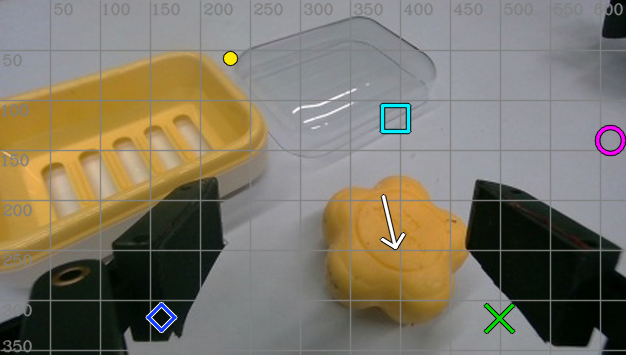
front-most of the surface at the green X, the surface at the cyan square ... surface at the green X
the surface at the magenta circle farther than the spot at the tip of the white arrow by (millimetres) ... 103
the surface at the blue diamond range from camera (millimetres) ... 65
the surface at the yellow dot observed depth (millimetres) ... 251
